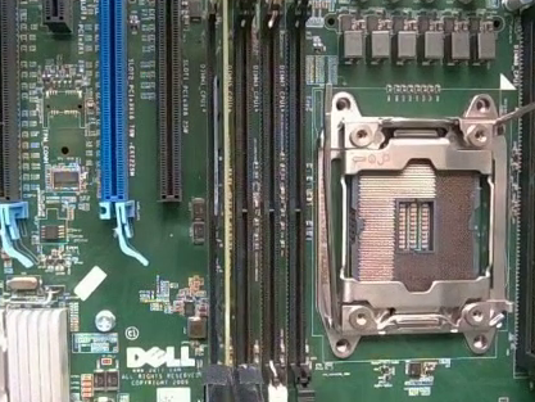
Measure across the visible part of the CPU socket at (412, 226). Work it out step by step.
Actual span ~ 8.3 cm
Opposite edges: (410, 118), (414, 333)
Apparent span = sqrt((414 - 410)**2 + (333 - 118)**2) = 215 px
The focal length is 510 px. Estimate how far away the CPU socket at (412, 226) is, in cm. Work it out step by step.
Distance from the camera = focal length * actual span / apparent span = 510 * 8.3 / 215 = 19.7 cm
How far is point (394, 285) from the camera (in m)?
0.195
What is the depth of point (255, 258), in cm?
19.4
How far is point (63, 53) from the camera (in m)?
0.191
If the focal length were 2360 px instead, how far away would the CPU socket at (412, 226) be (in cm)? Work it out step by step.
Distance from the camera = focal length * actual span / apparent span = 2360 * 8.3 / 215 = 91.1 cm
